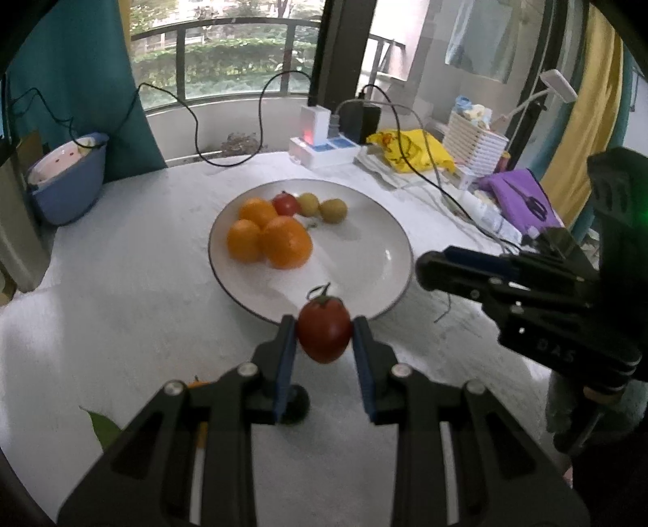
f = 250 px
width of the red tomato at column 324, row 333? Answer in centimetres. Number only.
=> 2.9
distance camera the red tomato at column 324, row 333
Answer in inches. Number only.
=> 4.4
